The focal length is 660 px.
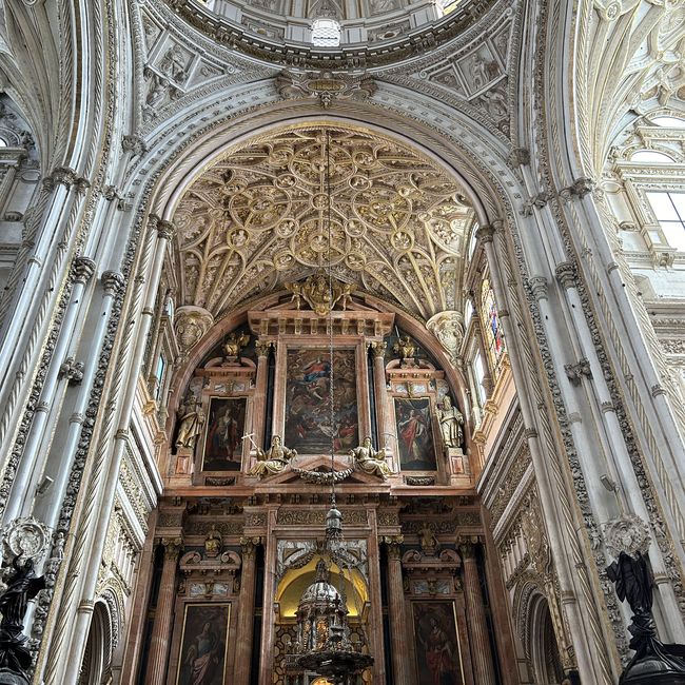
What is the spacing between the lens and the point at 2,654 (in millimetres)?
6344

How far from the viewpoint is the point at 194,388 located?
18.0m

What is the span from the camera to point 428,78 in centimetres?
1480

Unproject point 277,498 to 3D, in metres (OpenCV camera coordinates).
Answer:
(-1.50, 3.61, 15.22)

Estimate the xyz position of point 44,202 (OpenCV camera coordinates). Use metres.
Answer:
(-4.69, -2.20, 10.38)

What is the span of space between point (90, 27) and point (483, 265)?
10.0 meters

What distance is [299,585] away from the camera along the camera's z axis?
15.2 m

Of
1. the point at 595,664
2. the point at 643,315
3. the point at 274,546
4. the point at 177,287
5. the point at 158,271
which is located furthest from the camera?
the point at 177,287

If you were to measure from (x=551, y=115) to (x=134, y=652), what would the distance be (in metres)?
13.3

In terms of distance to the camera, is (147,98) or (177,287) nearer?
(147,98)

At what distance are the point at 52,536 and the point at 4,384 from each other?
2009 millimetres

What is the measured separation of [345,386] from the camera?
18188 mm

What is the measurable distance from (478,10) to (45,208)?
989 centimetres

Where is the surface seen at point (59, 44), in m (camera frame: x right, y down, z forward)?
(-5.15, -5.41, 11.98)

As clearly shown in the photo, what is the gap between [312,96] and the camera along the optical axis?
48.3 feet

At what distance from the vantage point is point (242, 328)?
766 inches

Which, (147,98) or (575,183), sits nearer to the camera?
(575,183)

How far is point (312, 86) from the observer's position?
48.4 ft

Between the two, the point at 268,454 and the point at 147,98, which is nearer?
the point at 147,98

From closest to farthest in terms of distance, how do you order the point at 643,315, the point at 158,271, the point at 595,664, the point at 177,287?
the point at 595,664 < the point at 643,315 < the point at 158,271 < the point at 177,287

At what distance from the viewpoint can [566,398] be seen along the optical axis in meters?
9.45

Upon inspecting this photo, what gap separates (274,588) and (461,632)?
4166mm

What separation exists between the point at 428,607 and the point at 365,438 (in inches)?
166
